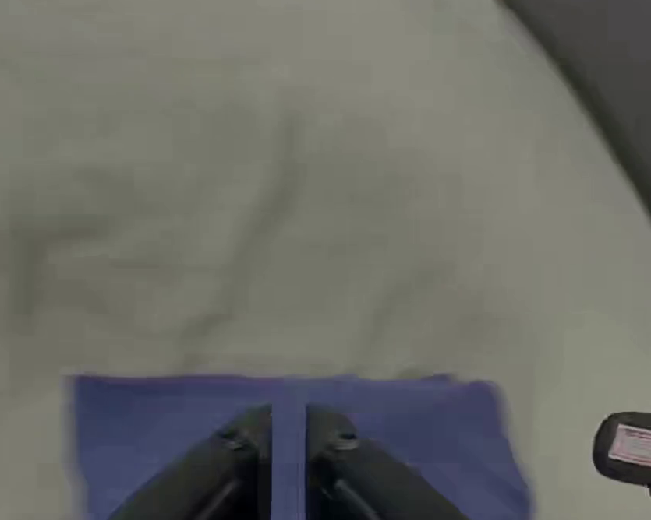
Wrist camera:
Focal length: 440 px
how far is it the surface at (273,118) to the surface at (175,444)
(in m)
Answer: Somewhere around 0.302m.
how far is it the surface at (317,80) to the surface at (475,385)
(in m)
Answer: Somewhere around 0.352m.
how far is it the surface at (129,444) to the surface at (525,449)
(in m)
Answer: Somewhere around 0.317m.
